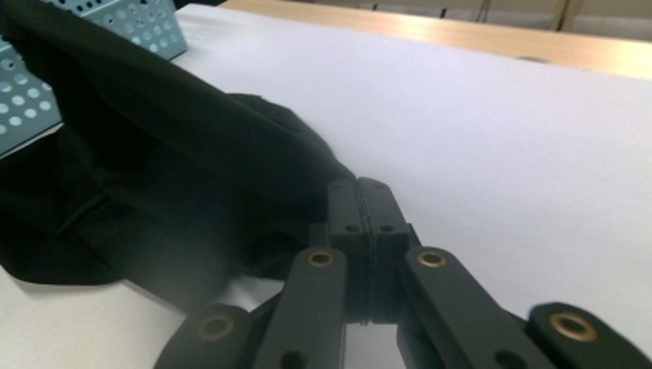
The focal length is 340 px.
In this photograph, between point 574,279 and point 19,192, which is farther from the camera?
point 19,192

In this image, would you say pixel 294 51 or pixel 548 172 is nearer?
pixel 548 172

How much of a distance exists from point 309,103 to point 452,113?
0.125m

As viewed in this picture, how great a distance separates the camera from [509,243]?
18.3cm

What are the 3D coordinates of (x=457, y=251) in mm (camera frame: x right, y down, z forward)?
(74, 38, 186)

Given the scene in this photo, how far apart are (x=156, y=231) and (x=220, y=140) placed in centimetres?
10.8

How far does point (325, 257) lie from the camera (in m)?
0.071

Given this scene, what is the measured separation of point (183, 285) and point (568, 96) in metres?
0.305

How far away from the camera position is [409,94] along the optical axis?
0.956 ft

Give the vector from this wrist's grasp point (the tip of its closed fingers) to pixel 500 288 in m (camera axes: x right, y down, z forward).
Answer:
(0.080, 0.046, 0.056)

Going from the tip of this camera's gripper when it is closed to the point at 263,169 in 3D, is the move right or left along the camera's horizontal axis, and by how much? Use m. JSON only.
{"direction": "left", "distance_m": 0.037}

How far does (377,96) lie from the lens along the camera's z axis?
11.77 inches

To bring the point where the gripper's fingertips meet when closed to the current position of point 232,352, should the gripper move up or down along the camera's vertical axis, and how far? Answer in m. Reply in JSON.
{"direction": "down", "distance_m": 0.018}

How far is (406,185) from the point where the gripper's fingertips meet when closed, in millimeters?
121

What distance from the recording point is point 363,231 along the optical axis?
8.1 cm

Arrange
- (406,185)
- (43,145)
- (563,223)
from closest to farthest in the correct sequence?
(563,223), (406,185), (43,145)

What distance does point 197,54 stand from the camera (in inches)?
17.01

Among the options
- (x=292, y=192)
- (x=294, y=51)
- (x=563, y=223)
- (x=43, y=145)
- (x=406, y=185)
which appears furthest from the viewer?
(x=294, y=51)

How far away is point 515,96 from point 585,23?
1.423m

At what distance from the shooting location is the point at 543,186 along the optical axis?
0.668ft

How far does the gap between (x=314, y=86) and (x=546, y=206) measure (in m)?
0.222

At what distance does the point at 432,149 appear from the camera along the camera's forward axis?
24.2 cm

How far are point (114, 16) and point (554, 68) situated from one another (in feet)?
1.452

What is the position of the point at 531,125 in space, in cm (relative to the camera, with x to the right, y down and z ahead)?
(14.9, -4.2, 24.0)

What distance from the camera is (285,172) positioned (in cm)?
14.9

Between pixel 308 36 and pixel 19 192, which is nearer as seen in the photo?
pixel 19 192

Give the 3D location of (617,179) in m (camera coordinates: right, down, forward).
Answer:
(0.174, -0.003, 0.198)
